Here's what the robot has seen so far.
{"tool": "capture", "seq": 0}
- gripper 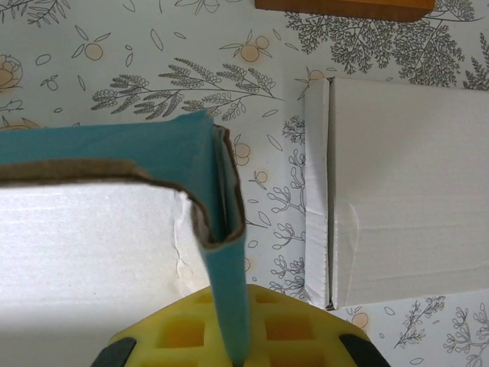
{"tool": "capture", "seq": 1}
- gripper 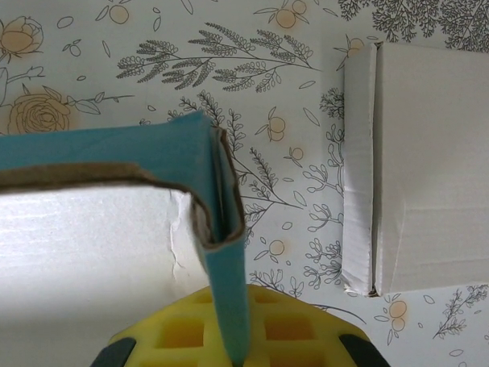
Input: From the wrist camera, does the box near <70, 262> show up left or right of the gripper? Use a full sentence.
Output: In this image, the box near <70, 262> sits on the gripper's left.
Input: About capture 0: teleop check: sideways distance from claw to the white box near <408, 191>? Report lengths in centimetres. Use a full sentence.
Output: The left/right displacement of the white box near <408, 191> relative to the tool tip is 10.3 centimetres right.
